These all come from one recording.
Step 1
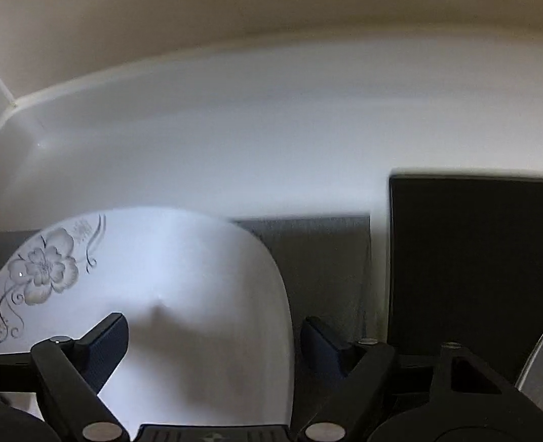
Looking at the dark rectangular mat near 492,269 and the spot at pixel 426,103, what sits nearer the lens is the dark rectangular mat near 492,269.
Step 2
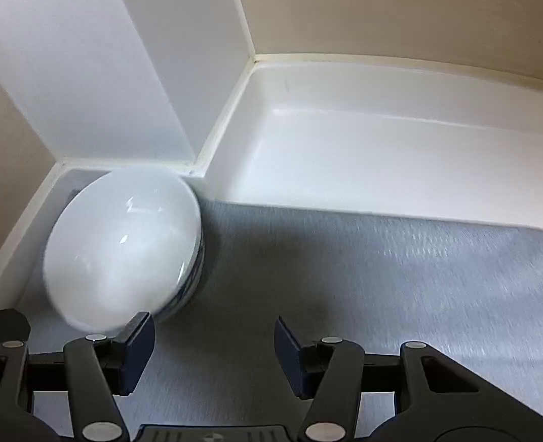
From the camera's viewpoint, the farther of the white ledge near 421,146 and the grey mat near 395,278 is the white ledge.
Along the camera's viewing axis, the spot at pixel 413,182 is 0.28 meters out.
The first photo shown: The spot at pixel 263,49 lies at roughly 0.28 meters from the camera.
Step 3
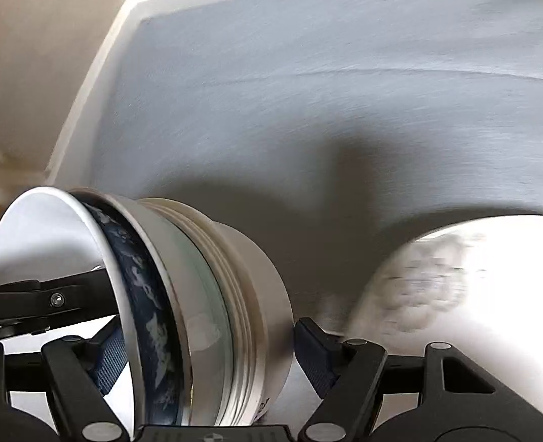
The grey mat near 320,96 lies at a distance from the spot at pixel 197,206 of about 0.13 meters.
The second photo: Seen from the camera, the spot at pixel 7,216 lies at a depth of 0.24 meters.
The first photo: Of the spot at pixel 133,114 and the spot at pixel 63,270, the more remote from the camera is the spot at pixel 133,114.
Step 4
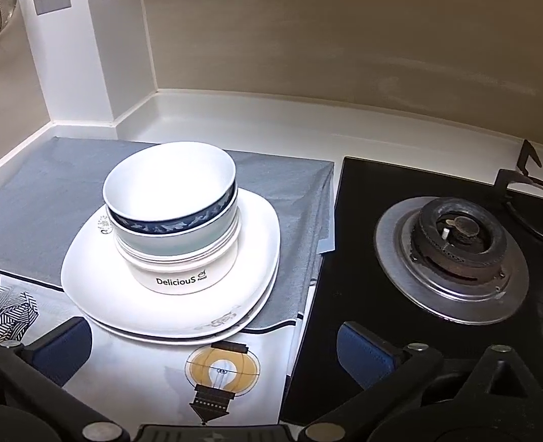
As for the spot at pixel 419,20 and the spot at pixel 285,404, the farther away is the spot at pixel 419,20.
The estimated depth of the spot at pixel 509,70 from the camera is 0.48 meters.
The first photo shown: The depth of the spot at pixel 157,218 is 0.17 meters.
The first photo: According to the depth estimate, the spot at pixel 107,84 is 0.32 meters from the camera.
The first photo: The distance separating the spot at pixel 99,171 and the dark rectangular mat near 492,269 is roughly 0.28 meters.
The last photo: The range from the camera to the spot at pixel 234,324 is 0.31 meters.
